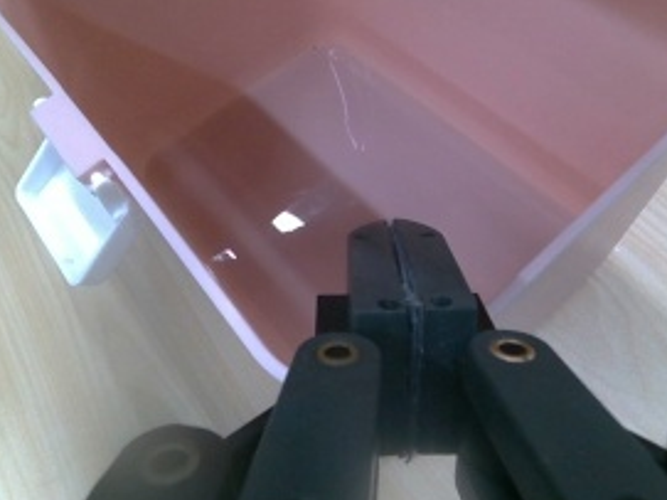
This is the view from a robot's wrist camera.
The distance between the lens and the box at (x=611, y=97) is 20 centimetres.
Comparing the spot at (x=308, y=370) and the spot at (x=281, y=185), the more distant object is the spot at (x=281, y=185).
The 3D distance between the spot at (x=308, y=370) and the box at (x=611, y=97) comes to 18 centimetres.
